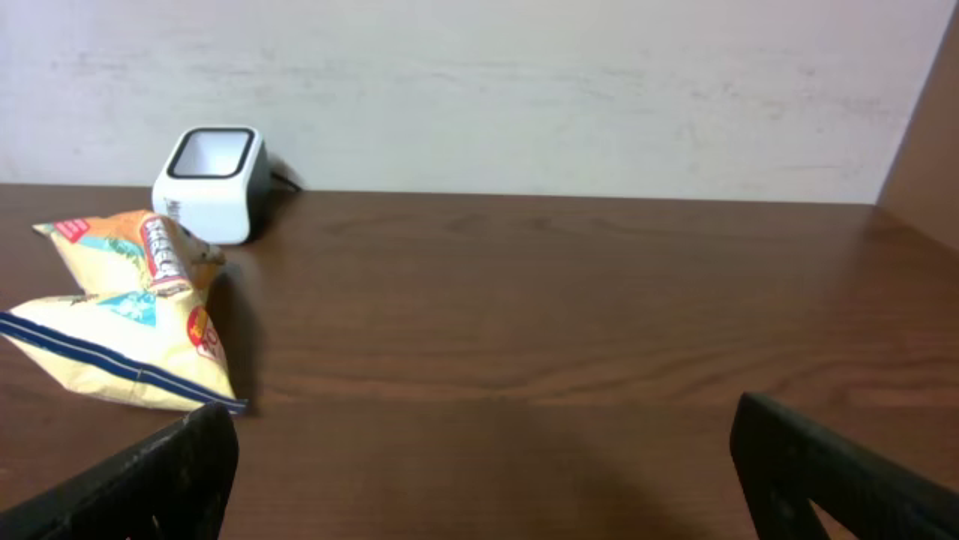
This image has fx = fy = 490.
Operator: Give the depth of the packet located at (x=125, y=344) relative to the camera. Answer in cm.
Robot: 28.8cm.
Operator: How far do I need to slide sideways to line up with the packet located at (x=125, y=344) (cm)?
Robot: Left 21.0cm.
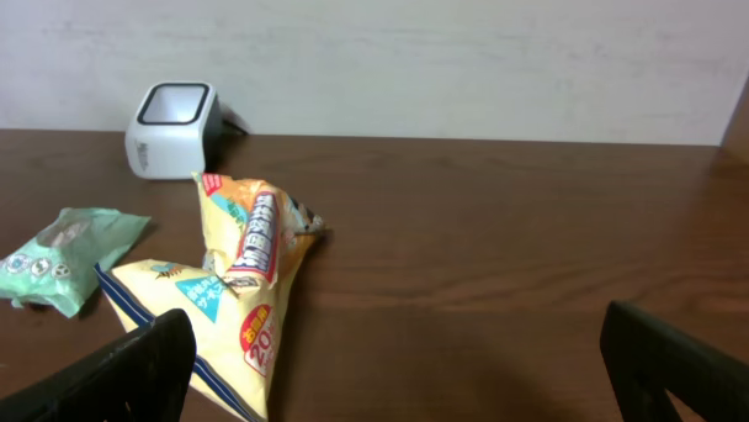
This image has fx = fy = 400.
Operator: Give the depth of the packet located at (x=47, y=278) relative to the camera. Answer in cm.
Robot: 28.8cm.
Operator: How far do I need to slide sideways to line up with the packet located at (x=47, y=278) (cm)?
Robot: Left 25.1cm.
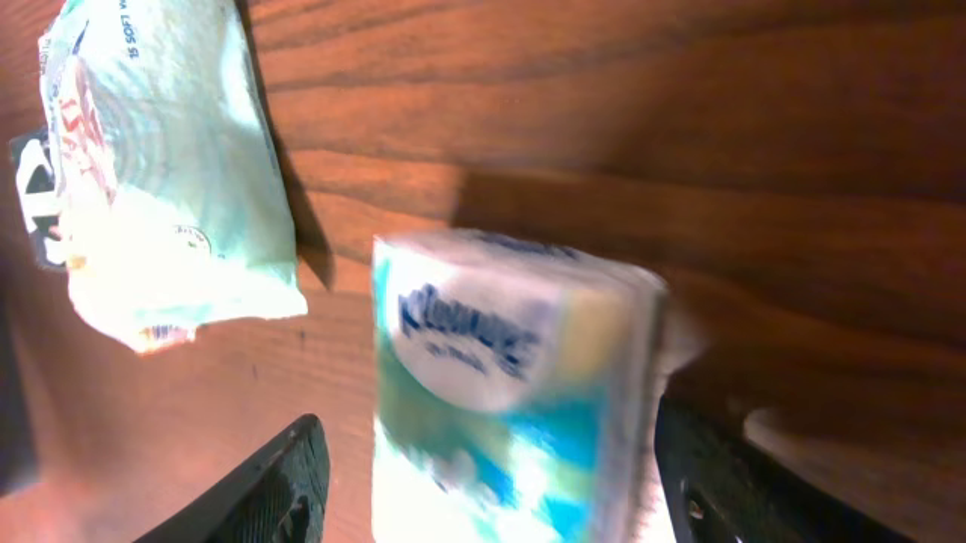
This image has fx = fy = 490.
Operator: Give the depth of the packet located at (x=175, y=248) relative to the camera. Answer in cm.
Robot: 13.3cm.
Operator: How far do I need to slide sideways to line up with the packet located at (x=175, y=248) (cm)?
Robot: Left 8.3cm.
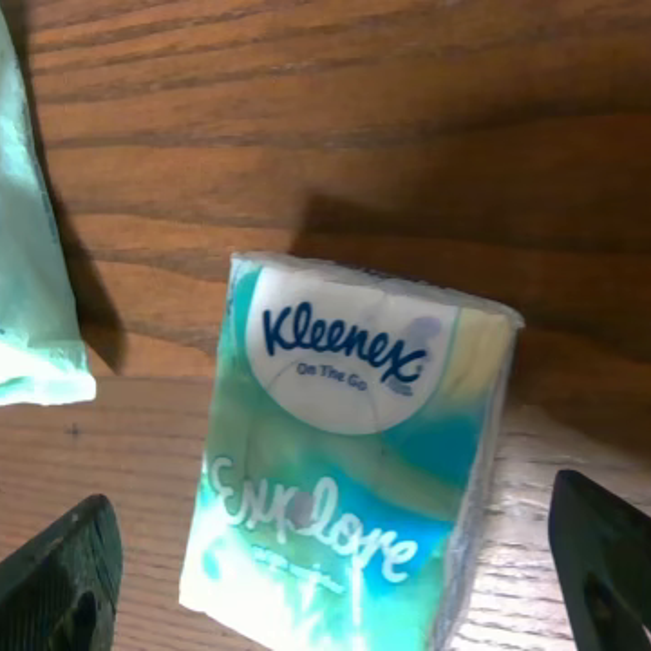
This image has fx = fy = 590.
Operator: Give the depth of the packet located at (x=362, y=377) relative to the camera. Answer in cm.
Robot: 9.7cm.
Operator: How far do I need to slide sideways to line up with the packet located at (x=362, y=377) (cm)?
Robot: Right 0.7cm.
